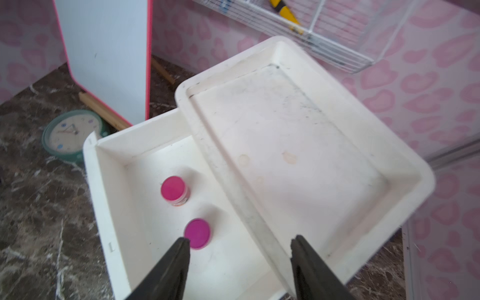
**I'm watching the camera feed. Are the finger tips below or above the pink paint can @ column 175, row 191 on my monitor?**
In the image, the finger tips are below the pink paint can @ column 175, row 191.

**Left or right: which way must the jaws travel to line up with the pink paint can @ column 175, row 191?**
Left, judging by the image.

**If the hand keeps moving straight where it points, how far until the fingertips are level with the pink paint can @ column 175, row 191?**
Approx. 114 millimeters.

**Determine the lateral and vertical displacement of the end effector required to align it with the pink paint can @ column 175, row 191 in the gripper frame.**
Go 84 millimeters left and 56 millimeters down.

